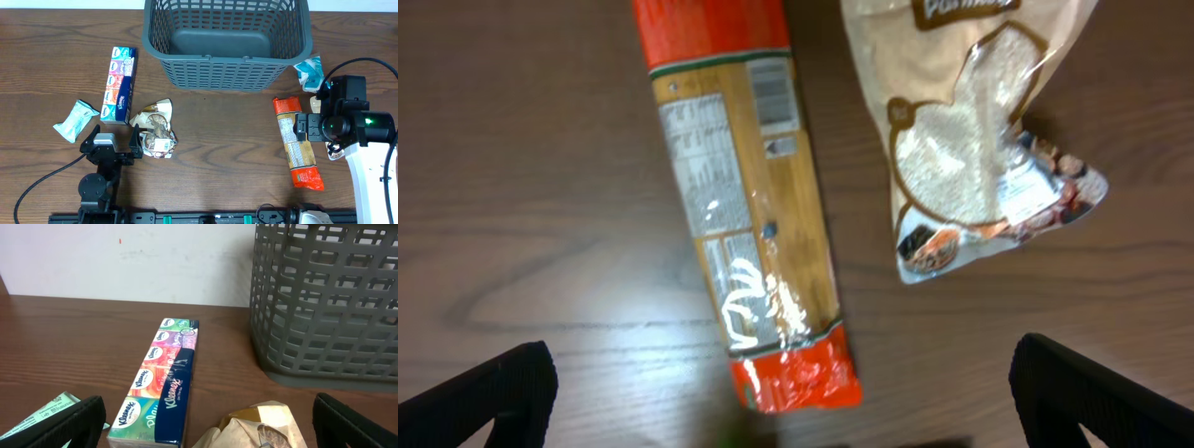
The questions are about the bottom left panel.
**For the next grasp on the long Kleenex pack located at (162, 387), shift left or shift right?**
left

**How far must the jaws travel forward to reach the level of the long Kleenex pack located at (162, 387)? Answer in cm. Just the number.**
12.8

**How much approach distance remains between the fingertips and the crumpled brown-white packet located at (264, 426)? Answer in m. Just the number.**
0.084

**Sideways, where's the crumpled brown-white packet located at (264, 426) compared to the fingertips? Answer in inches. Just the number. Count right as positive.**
+2.8

